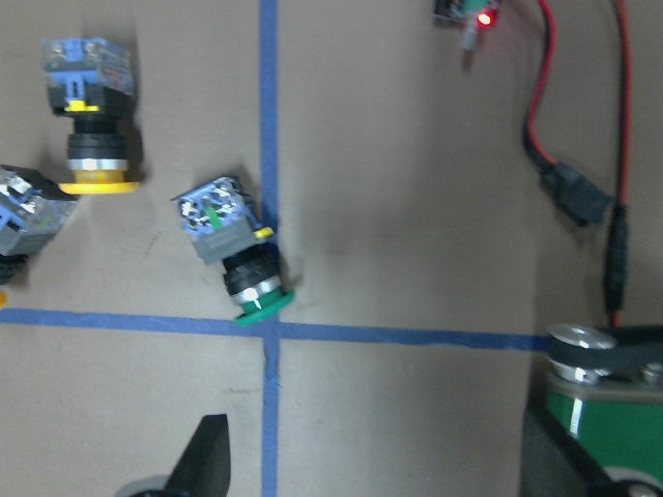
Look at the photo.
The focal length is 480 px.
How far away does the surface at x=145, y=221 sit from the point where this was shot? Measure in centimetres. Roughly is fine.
28 cm
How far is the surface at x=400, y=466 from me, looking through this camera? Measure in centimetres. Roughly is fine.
30 cm
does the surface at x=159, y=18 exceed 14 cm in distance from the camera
Yes
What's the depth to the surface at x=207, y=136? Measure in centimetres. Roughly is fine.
27 cm
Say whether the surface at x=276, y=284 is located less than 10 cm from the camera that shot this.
No
